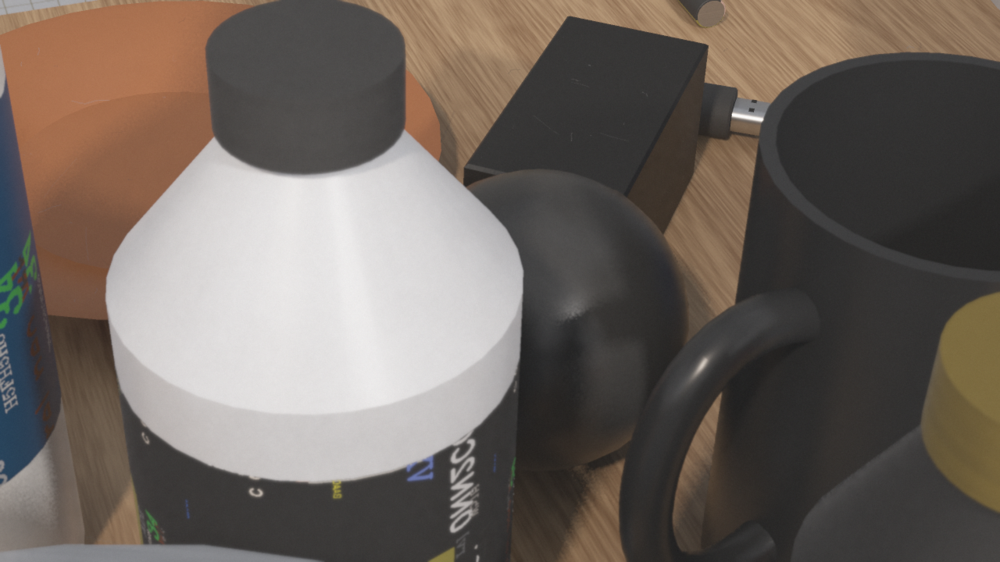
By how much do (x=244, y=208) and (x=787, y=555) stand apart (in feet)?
0.448

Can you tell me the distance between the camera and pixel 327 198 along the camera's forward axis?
0.259 metres

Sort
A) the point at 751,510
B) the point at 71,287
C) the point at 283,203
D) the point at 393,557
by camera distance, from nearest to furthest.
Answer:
the point at 283,203 < the point at 393,557 < the point at 751,510 < the point at 71,287

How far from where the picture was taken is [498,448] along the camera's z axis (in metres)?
0.290

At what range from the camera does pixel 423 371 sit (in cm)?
26.4

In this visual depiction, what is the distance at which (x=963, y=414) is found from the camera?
0.681 feet

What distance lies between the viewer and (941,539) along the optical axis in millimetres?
217

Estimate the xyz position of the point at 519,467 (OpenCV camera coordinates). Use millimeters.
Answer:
(4, 41, 373)

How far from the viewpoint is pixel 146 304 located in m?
0.269

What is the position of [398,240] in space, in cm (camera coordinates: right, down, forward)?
(-1.5, -0.6, 26.3)

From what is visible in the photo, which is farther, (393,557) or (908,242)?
(908,242)

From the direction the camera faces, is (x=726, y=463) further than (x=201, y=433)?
Yes

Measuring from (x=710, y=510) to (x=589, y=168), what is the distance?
93 mm

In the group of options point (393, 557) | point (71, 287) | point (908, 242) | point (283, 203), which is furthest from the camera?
point (71, 287)

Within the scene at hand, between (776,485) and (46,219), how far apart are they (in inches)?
8.68

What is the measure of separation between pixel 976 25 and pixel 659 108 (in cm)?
17.4

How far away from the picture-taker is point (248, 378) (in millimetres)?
259

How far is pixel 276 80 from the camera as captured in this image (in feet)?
0.824

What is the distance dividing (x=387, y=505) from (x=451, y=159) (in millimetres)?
226

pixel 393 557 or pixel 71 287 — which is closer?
pixel 393 557

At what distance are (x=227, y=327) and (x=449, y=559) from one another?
0.198 feet

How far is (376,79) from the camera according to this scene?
9.94 inches

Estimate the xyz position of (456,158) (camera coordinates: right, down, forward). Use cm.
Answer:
(-1.2, -3.5, 49.0)
